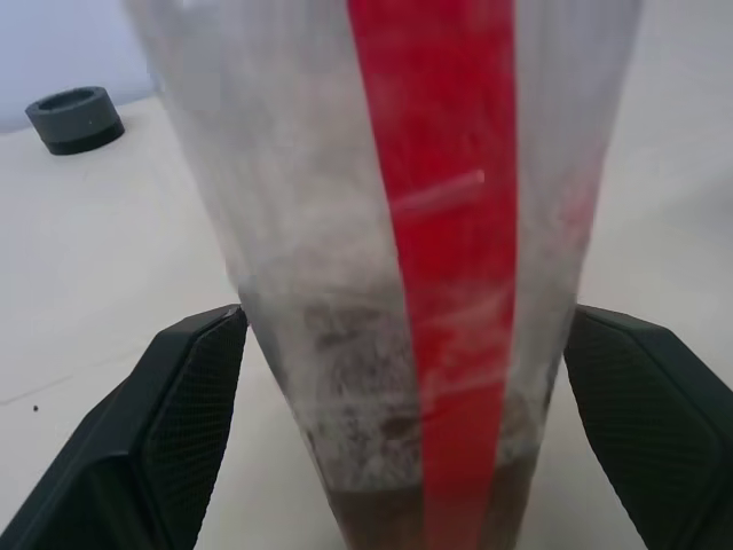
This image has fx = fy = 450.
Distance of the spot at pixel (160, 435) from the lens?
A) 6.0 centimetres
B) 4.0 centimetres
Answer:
A
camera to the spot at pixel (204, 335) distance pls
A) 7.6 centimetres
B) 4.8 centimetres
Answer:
A
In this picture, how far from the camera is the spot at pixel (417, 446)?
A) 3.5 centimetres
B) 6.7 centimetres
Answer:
B
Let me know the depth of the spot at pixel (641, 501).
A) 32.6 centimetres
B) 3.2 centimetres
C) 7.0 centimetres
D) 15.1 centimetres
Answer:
C
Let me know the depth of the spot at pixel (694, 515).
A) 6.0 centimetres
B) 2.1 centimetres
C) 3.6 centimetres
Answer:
A
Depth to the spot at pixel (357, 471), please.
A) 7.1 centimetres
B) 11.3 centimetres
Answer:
A
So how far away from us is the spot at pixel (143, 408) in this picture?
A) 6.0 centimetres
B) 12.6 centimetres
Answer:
A
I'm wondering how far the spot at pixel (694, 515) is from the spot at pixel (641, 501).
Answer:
1.0 centimetres
